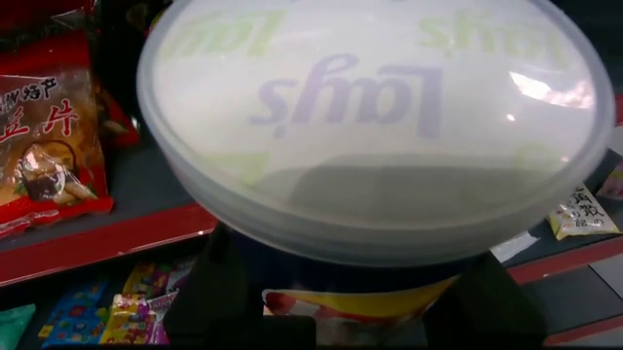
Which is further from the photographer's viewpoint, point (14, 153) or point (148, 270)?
point (148, 270)

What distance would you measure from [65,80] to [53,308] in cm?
65.1

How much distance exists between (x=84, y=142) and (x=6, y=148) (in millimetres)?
82

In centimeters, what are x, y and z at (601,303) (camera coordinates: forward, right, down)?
(97.7, 89.2, 37.8)

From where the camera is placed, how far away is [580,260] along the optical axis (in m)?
0.689

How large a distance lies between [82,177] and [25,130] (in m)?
0.094

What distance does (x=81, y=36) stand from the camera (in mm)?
441

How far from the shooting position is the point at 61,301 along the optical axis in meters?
0.779

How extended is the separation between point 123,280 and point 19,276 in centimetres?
46.3

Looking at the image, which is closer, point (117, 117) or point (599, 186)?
point (117, 117)

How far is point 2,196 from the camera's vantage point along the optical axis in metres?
0.371

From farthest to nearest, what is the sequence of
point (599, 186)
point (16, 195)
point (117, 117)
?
point (599, 186)
point (117, 117)
point (16, 195)

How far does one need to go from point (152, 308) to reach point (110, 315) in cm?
11.6

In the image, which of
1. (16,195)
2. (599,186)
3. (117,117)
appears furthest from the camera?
(599,186)

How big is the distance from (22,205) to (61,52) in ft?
0.700

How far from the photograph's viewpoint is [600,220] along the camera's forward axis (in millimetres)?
707

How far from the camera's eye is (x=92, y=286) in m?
0.789

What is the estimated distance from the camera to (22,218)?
1.218 feet

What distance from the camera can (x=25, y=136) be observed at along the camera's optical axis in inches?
15.09

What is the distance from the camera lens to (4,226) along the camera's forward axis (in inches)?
14.52

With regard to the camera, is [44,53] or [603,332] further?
[603,332]

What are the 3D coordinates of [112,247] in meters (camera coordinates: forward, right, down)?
(0.367, -0.233, 0.077)

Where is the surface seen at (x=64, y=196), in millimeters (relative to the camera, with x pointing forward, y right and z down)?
(373, -295, 18)
